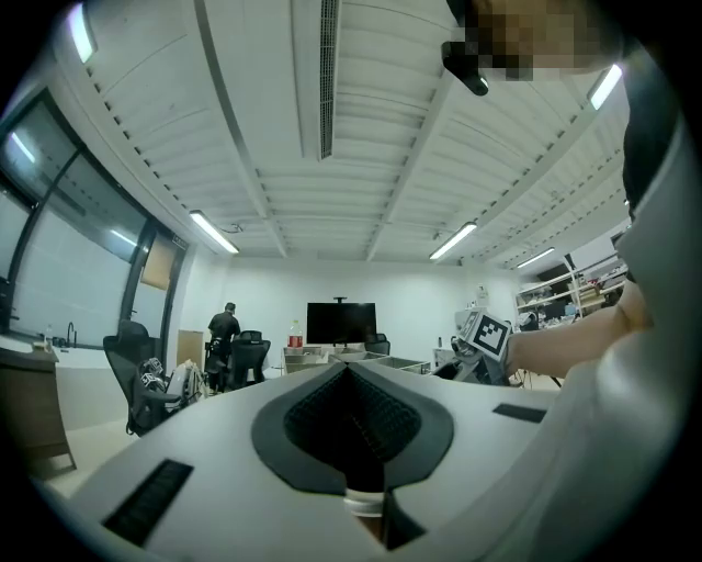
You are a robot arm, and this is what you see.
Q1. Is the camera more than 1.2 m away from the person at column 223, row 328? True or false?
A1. true

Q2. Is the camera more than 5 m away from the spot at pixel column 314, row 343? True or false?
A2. false

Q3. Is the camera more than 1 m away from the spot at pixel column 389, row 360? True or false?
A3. false

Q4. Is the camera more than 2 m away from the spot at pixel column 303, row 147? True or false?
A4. false

